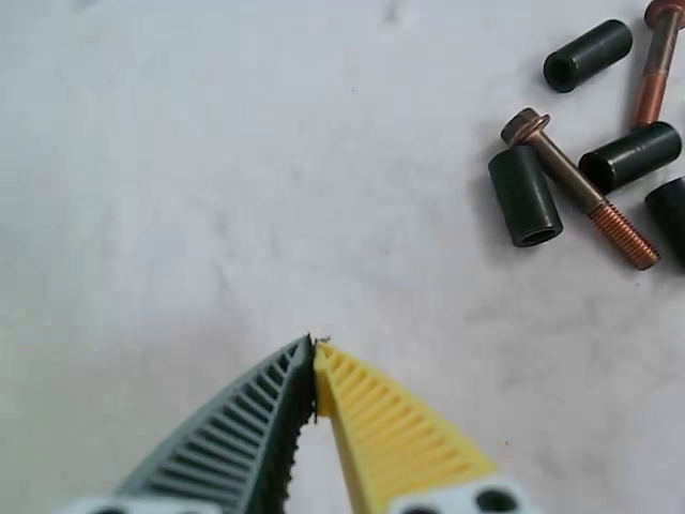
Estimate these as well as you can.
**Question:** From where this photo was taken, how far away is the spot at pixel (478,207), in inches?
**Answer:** It's 7 inches away.

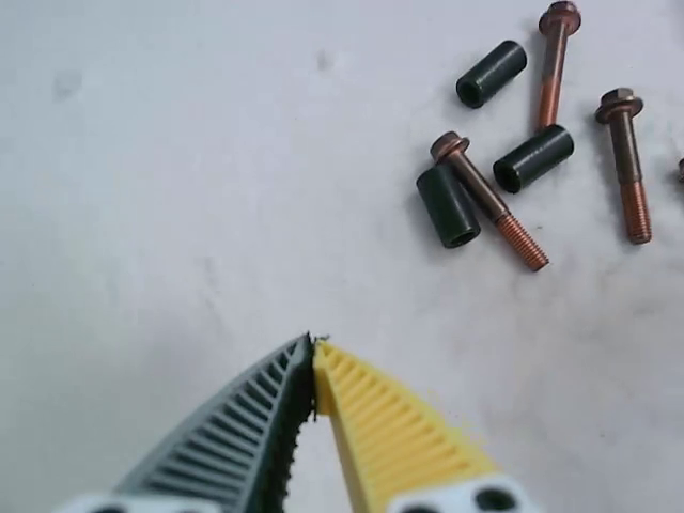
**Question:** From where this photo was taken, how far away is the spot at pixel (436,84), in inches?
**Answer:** It's 10 inches away.

